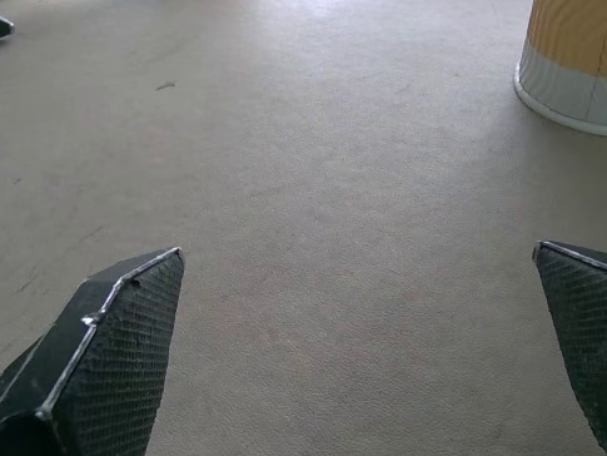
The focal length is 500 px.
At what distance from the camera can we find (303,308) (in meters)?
0.14

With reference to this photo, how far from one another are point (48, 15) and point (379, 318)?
0.33m

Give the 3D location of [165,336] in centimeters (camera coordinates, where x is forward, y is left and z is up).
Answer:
(9.2, 2.5, -2.0)

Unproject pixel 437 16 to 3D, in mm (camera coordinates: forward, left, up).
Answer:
(244, -67, 106)

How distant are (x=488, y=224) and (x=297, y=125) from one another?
0.09 metres

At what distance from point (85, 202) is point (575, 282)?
16.2cm

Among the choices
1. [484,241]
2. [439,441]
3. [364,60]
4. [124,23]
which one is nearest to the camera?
[439,441]

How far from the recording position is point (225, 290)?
0.481 ft

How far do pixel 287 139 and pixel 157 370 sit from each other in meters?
0.12

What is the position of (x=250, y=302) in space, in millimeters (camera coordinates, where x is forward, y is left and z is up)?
(142, 15, -21)

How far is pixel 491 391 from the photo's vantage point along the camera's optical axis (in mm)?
114

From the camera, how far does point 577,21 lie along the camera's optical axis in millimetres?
158

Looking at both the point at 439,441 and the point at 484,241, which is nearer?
the point at 439,441

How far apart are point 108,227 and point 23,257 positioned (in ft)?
0.10

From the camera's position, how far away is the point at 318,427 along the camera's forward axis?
115 mm

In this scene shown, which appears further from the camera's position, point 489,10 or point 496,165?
point 489,10

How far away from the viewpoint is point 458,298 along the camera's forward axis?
0.435 ft

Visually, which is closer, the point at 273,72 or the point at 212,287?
the point at 212,287

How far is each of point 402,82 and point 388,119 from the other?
0.089 feet

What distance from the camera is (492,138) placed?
176 mm

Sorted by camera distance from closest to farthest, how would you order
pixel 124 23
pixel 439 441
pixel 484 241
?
pixel 439 441, pixel 484 241, pixel 124 23

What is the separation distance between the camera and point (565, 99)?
0.565ft

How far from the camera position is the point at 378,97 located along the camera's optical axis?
0.20 metres
